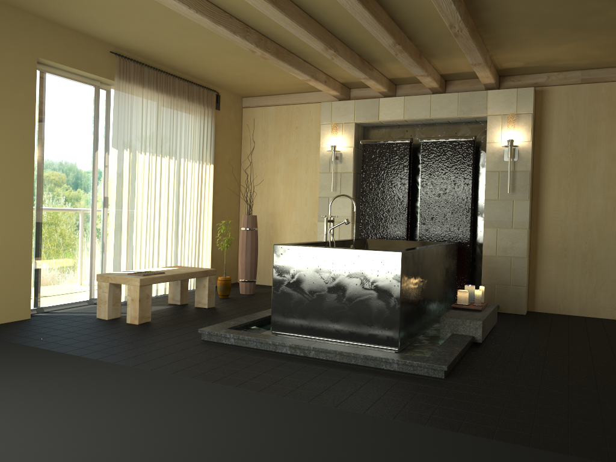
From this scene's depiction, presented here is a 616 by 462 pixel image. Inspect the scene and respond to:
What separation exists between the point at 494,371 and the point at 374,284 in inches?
39.3

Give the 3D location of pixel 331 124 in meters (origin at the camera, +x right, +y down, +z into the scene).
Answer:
(0.29, -1.23, 6.69)

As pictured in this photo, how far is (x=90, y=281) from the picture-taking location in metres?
5.51

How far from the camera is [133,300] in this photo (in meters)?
4.63

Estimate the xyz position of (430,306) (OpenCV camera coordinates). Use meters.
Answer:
(1.08, 0.73, 4.69)

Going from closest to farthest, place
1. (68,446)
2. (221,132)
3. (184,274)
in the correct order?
(68,446)
(184,274)
(221,132)

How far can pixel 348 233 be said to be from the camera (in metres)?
6.58

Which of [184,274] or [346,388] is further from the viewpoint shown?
[184,274]

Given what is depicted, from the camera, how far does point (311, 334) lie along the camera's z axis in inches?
163

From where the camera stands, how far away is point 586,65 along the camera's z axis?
5.61m

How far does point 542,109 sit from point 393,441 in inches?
187

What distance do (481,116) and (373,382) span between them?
149 inches

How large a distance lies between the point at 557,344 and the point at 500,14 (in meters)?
2.72

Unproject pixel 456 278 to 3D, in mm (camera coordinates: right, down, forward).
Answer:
(1597, 596, 5744)

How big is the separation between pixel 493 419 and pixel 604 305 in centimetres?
373

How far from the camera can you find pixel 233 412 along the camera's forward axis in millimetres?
2643

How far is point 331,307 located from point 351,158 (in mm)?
2896

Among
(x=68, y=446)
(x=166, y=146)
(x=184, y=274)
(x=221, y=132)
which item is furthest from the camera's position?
(x=221, y=132)

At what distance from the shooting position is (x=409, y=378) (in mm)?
3299

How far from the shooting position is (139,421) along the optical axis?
8.17ft

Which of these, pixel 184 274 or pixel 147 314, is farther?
pixel 184 274

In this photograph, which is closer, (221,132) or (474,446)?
(474,446)

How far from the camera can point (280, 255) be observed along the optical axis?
4.27 meters
